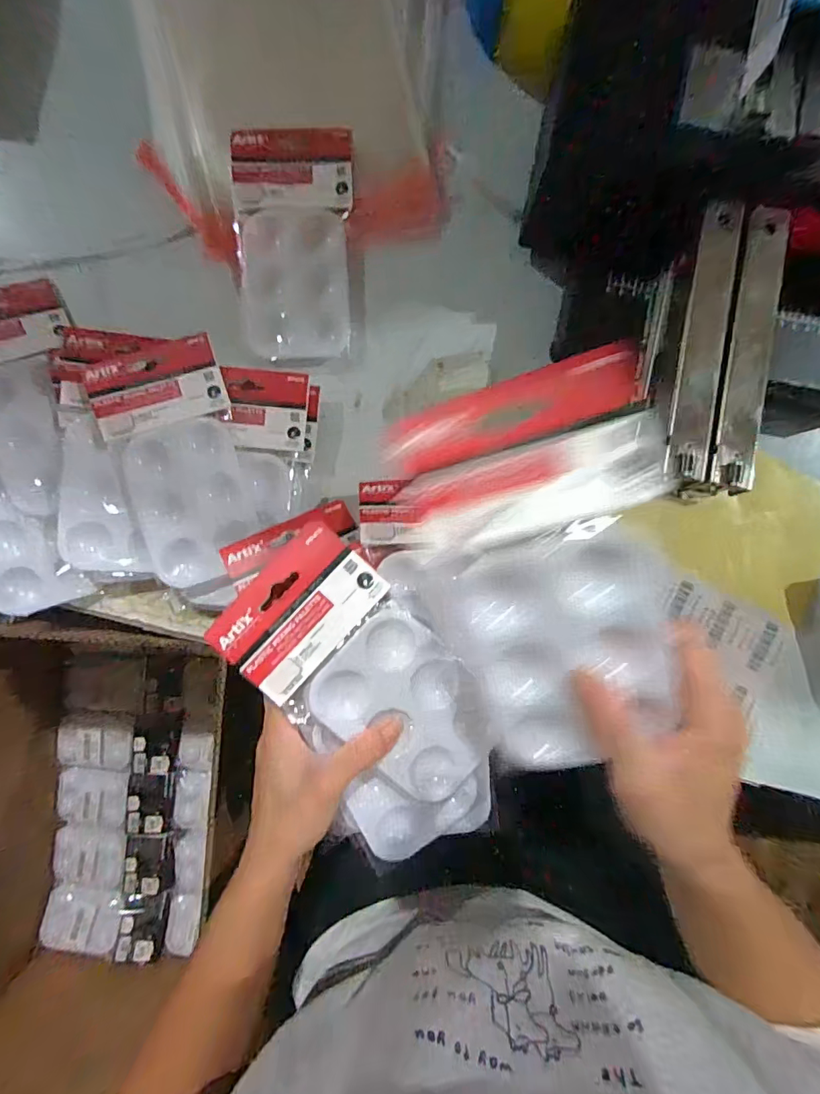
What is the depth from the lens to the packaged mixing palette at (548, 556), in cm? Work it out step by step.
Edge pixels: (532, 370), (532, 770)
Real size across the view ≈ 18.0 cm
Size in pixels = 770 - 370 = 400 px
Focal length ≈ 470 px
Distance from the camera = focal length * real size / size in pixels = 470 * 18.0 / 400 = 21.1 cm
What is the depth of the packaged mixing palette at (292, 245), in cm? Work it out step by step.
Edge pixels: (292, 129), (298, 364)
Real size across the view ≈ 19.6 cm
Size in pixels = sqrt((298 - 292)^2 + (364 - 129)^2) = 235 px
Distance from the camera = focal length * real size / size in pixels = 470 * 19.6 / 235 = 39.2 cm
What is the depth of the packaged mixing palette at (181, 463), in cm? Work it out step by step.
Edge pixels: (141, 351), (220, 592)
Real size across the view ≈ 20.0 cm
Size in pixels = sqrt((220 - 141)^2 + (592 - 351)^2) = 254 px
Distance from the camera = focal length * real size / size in pixels = 470 * 20.0 / 254 = 37.0 cm
